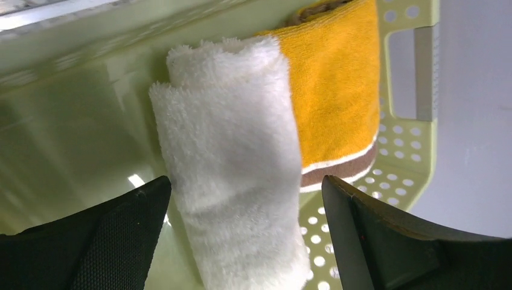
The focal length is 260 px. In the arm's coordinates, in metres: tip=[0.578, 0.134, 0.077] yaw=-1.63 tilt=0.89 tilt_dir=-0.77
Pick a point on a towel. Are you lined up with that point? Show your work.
Towel: pixel (226, 126)
Going straight down, the gripper lands at: (245, 180)
Offset right in the image ≈ -0.010 m
Offset up in the image ≈ 0.031 m
Image right, in the arm's axes = (cos(yaw), sin(yaw)) = (cos(-1.63), sin(-1.63)) = (-0.059, -0.998)
Image up, in the arm's axes = (-sin(yaw), cos(yaw)) = (0.998, -0.059)
Move = offset right * image right + offset up * image up = -0.010 * (-0.059, -0.998) + 0.031 * (0.998, -0.059) = (0.032, 0.008) m
Target = tip + move = (0.578, 0.134) + (0.032, 0.008) = (0.610, 0.142) m
Distance to move = sqrt(0.032^2 + 0.008^2) = 0.033 m
Lined up (within 0.02 m)? 0.033 >= 0.02, so no
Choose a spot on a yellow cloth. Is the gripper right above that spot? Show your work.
Yellow cloth: pixel (329, 45)
Going straight down, the gripper lands at: (245, 180)
Offset right in the image ≈ 0.063 m
Offset up in the image ≈ 0.077 m
Image right, in the arm's axes = (cos(yaw), sin(yaw)) = (cos(-1.63), sin(-1.63)) = (-0.059, -0.998)
Image up, in the arm's axes = (-sin(yaw), cos(yaw)) = (0.998, -0.059)
Move = offset right * image right + offset up * image up = 0.063 * (-0.059, -0.998) + 0.077 * (0.998, -0.059) = (0.073, -0.067) m
Target = tip + move = (0.578, 0.134) + (0.073, -0.067) = (0.651, 0.067) m
Distance to move = sqrt(0.073^2 + (-0.067)^2) = 0.099 m
Lined up (within 0.02 m)? 0.099 >= 0.02, so no
